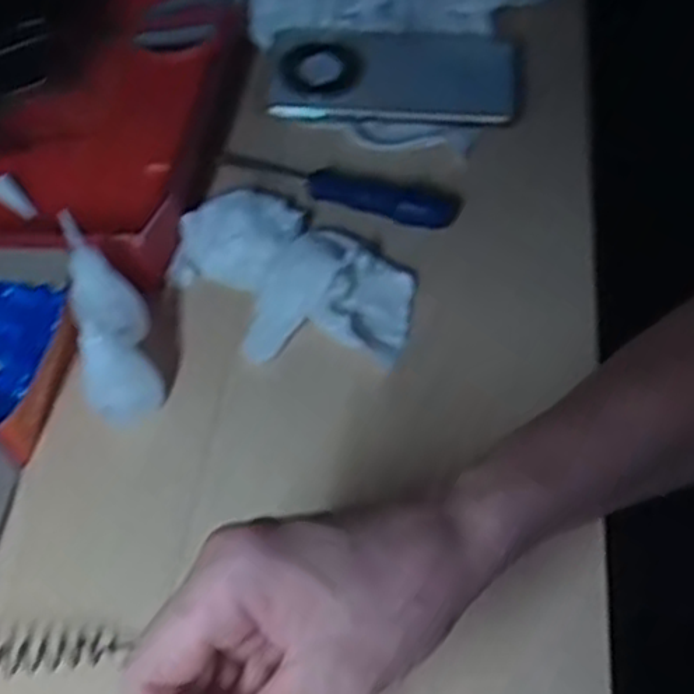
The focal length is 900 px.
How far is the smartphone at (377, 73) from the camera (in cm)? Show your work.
Edges: (271, 76), (518, 85)
Physical span parallel to the image plane ≈ 16.3 cm
Span in pixels = √((518 - 271)² + (85 - 76)²) = 247 px
Distance = focal length · physical span / span in pixels = 900 · 16.3 / 247 = 59.4 cm
